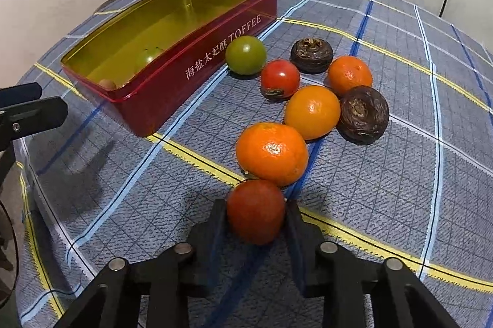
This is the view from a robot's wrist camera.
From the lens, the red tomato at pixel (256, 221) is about 0.098 m away.
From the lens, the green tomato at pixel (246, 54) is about 0.170 m away.
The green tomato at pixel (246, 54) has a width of 0.035 m.
